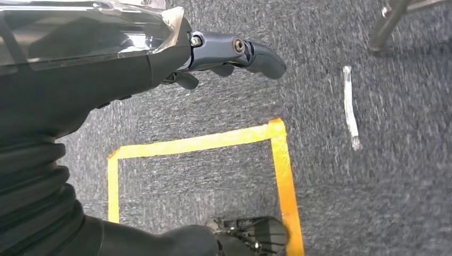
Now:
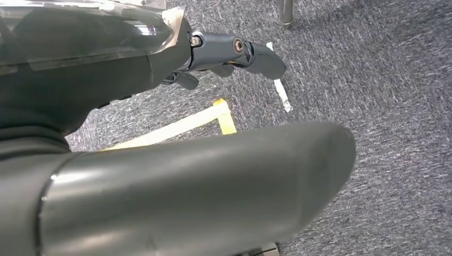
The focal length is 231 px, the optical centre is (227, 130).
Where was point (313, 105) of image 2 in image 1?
[389, 149]
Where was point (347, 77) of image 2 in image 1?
[441, 124]
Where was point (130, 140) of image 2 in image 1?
[170, 140]
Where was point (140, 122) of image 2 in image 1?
[184, 124]
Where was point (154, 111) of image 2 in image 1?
[202, 116]
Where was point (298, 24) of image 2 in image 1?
[387, 51]
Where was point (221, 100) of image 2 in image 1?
[278, 119]
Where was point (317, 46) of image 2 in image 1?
[408, 81]
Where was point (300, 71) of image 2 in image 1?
[380, 106]
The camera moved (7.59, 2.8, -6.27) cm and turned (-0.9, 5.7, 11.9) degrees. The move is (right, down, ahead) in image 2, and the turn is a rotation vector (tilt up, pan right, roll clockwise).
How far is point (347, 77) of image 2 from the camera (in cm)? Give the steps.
In image 1: (441, 124)
Lens distortion: small
Without the rotation = (441, 124) rotated by (0.9, -5.7, -11.9) degrees = (397, 83)
Disparity in x = 397 - 347 = 50 px
Pixels from centre = 397 - 227 = 170 px
Depth = (focal length · move right - pixels from centre · move ahead) / disparity = (231 · 7.59 - 170 · (-6.27)) / 50 = (1753.29 - (-1065.9)) / 50 = 2819.19 / 50 = 56.4 cm
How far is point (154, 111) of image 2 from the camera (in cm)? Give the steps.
In image 1: (202, 116)
Lens distortion: small
Without the rotation = (202, 116) rotated by (0.9, -5.7, -11.9) degrees = (176, 120)
Disparity in x = 176 - 154 = 22 px
Pixels from centre = 176 - 227 = -51 px
Depth = (focal length · move right - pixels from centre · move ahead) / disparity = (231 · 7.59 - (-51) · (-6.27)) / 22 = (1753.29 - 319.77) / 22 = 1433.52 / 22 = 65.2 cm
